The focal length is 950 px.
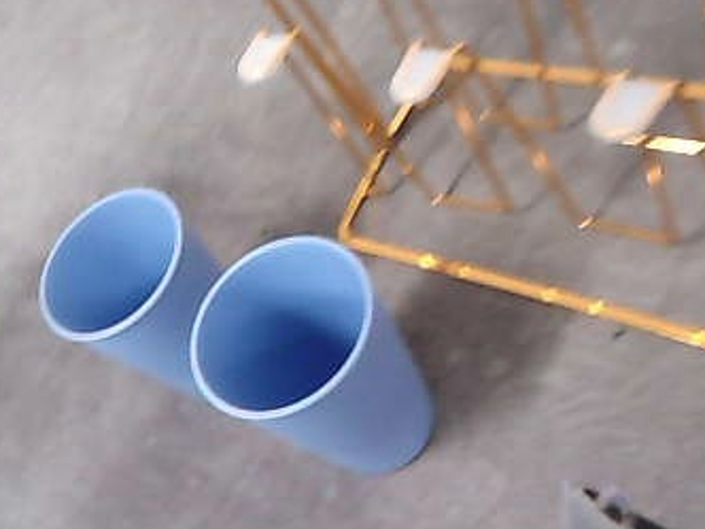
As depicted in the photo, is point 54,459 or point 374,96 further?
point 374,96

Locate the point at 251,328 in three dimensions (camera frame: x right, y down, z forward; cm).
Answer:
(-4.5, 2.8, 42.2)

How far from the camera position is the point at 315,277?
418mm

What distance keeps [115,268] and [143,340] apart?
2.68 inches

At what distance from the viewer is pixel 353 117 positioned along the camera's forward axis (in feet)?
1.849

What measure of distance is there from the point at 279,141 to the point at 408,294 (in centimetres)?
15.0

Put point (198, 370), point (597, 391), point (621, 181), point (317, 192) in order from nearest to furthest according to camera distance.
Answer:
point (198, 370)
point (597, 391)
point (621, 181)
point (317, 192)

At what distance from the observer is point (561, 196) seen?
1.601 feet

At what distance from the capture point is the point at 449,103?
1.817 ft

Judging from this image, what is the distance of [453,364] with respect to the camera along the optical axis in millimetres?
466

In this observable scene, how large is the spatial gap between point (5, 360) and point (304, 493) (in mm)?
243

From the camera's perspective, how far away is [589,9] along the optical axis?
54.5 cm

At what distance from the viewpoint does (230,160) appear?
601 mm

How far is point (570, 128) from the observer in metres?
0.508

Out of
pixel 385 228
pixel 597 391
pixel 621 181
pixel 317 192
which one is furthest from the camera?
pixel 317 192

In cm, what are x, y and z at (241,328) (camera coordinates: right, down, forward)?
(-4.9, 2.8, 41.8)

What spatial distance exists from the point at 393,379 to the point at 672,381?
0.392 feet

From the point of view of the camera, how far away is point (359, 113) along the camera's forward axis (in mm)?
561

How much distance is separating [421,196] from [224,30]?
0.226 metres

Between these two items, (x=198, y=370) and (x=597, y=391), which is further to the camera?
(x=597, y=391)

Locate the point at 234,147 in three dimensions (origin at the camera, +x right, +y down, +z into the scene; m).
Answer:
(-0.074, -0.074, 0.604)

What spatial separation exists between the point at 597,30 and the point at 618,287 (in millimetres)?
158

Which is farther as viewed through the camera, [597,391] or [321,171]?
[321,171]
